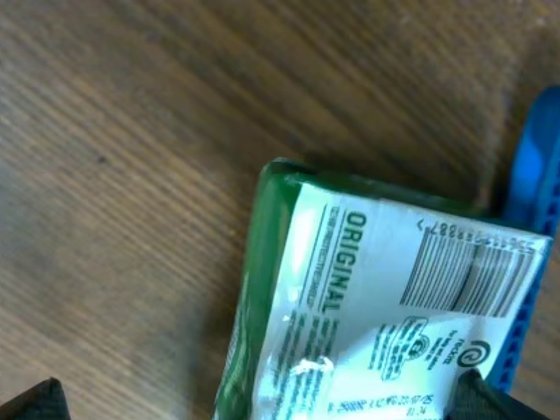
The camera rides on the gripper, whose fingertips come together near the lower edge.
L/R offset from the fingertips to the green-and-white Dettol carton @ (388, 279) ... right: 2.2 cm
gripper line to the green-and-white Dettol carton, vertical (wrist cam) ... up: 3.4 cm
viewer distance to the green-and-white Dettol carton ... 7.5 cm
